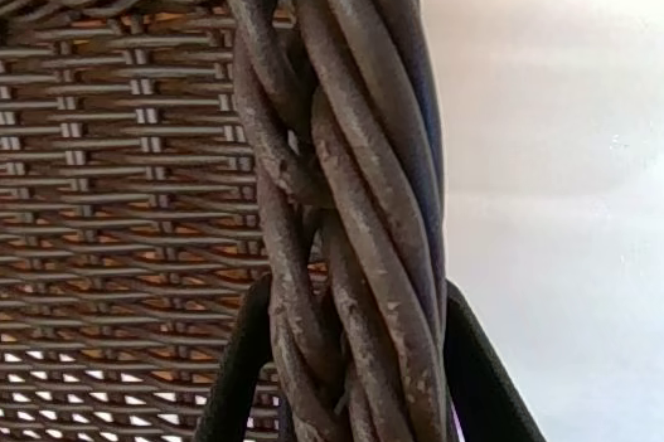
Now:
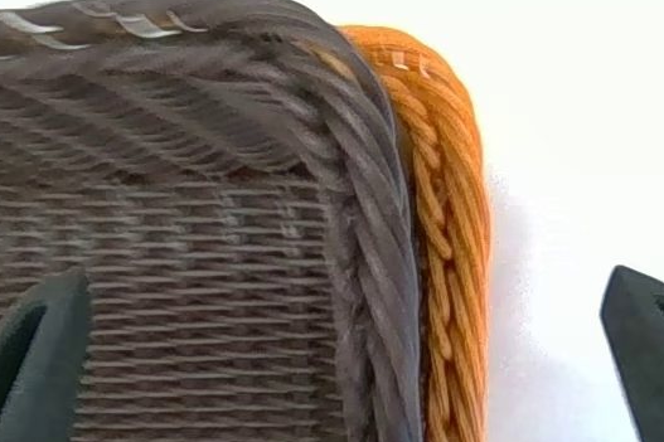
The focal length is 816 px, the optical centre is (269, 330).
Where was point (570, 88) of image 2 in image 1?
out of view
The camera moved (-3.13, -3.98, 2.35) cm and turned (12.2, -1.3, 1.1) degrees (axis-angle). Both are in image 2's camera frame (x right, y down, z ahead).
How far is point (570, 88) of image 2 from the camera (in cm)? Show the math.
In image 1: out of view, so can't triangulate
Depth by eye ≈ 29.7 cm
